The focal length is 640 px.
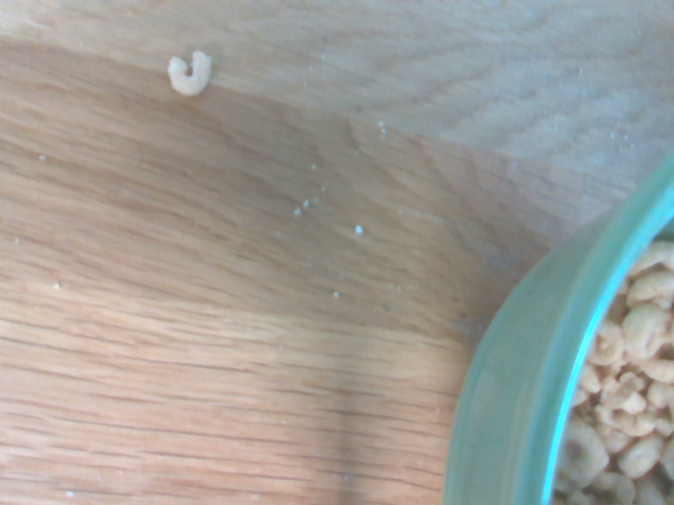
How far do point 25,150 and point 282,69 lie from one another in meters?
0.06

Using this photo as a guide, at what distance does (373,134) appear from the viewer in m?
0.15

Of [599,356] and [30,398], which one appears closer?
[30,398]

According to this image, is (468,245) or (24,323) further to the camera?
(468,245)

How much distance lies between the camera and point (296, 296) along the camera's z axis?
0.14m

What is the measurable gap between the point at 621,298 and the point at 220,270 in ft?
0.31

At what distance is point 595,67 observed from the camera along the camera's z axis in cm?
17.5

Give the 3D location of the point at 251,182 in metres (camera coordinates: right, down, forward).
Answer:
(-0.020, -0.015, 0.144)

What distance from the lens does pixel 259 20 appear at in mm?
149

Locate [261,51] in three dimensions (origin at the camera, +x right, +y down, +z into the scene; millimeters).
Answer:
(-18, -45, 148)

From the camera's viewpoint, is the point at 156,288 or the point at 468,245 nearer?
the point at 156,288

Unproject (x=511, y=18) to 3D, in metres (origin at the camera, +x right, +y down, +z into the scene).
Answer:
(0.045, -0.060, 0.169)

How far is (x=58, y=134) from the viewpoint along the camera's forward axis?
134 mm

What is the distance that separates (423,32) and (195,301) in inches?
3.43

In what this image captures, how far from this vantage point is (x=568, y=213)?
0.551 ft

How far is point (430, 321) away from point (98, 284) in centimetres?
7.5

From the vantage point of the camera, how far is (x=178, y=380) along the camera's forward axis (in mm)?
136

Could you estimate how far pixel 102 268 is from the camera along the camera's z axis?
134 mm

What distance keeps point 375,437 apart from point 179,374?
0.05 m

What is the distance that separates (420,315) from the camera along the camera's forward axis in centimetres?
15.3

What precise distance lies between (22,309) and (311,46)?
0.09 m
